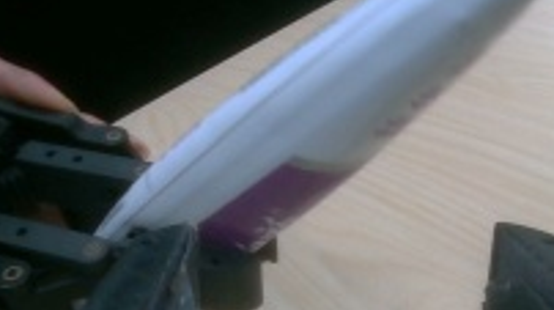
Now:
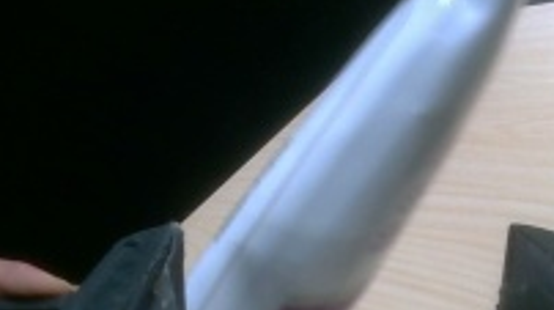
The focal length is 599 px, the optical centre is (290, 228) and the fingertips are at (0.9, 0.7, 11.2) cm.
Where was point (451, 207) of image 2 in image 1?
[431, 136]
